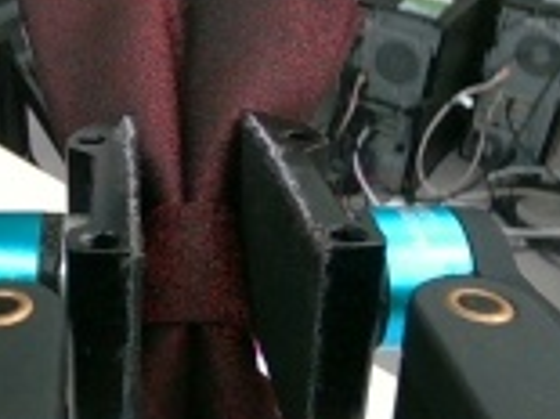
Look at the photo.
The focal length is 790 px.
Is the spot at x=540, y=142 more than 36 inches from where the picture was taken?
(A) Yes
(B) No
A
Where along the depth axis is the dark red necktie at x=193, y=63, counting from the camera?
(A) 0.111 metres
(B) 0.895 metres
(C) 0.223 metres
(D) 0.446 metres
A
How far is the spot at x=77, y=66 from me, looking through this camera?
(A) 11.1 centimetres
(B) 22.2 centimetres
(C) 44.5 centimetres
A
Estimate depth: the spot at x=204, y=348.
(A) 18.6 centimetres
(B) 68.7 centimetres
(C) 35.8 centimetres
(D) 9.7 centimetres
D
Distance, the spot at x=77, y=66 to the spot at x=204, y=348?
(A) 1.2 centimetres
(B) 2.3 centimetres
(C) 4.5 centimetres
C
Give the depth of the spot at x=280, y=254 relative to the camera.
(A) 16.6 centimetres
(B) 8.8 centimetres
B
